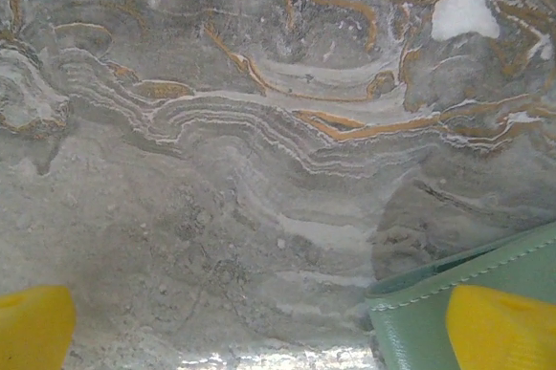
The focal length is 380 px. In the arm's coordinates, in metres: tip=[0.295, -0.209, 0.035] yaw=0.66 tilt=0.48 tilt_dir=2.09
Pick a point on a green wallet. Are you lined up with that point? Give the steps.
Green wallet: at (408, 303)
Spot straight below the gripper: (254, 284)
Offset right in the image ≈ 0.042 m
Offset up in the image ≈ -0.003 m
Image right, in the arm's axes = (cos(yaw), sin(yaw)) = (cos(0.66), sin(0.66)) = (0.790, 0.613)
Image up, in the arm's axes = (-sin(yaw), cos(yaw)) = (-0.613, 0.790)
Move = offset right × image right + offset up × image up = 0.042 × (0.790, 0.613) + (-0.003) × (-0.613, 0.790) = (0.035, 0.023) m
New position = tip + move = (0.295, -0.209) + (0.035, 0.023) = (0.330, -0.186) m
Distance to move = √(0.035² + 0.023²) = 0.042 m
Lined up (within 0.02 m)? 0.042 ≥ 0.02, so no
